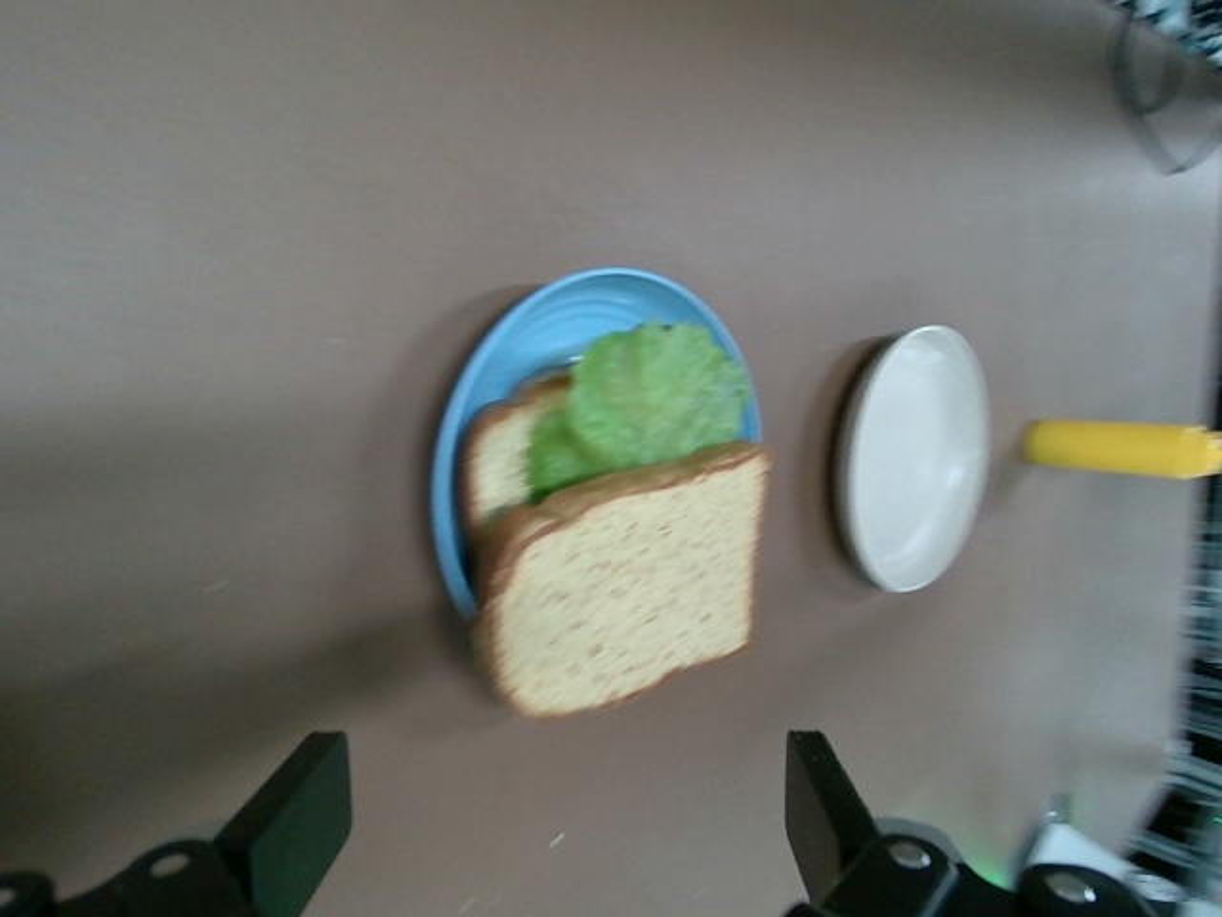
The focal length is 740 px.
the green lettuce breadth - 6.1 cm.
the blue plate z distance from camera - 34.5 cm.
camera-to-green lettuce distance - 33.8 cm.
